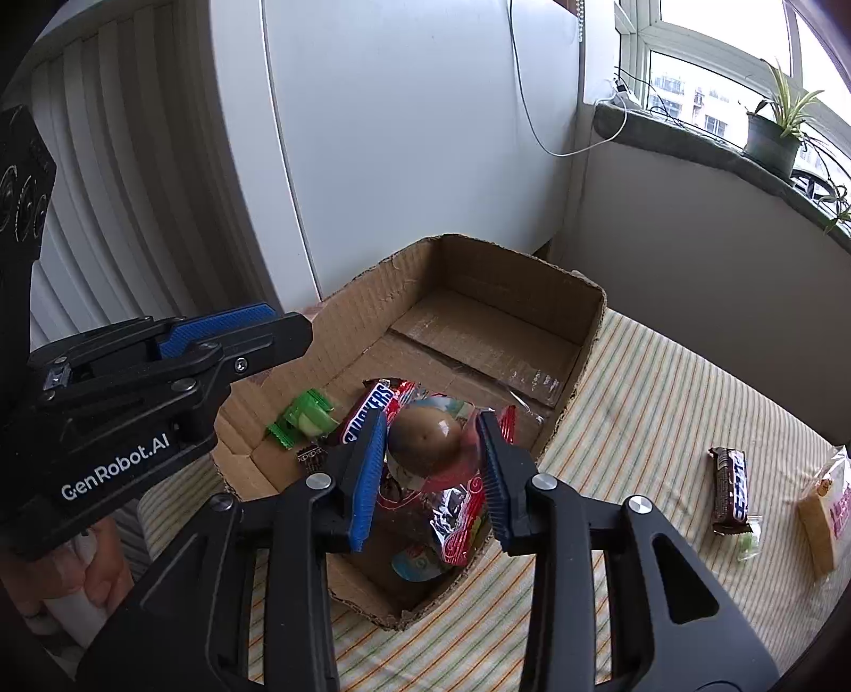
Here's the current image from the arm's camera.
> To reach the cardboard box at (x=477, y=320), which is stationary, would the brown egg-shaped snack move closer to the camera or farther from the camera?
Farther.
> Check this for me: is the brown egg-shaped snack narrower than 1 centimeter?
No.
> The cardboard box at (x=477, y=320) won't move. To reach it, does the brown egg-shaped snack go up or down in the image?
Up.
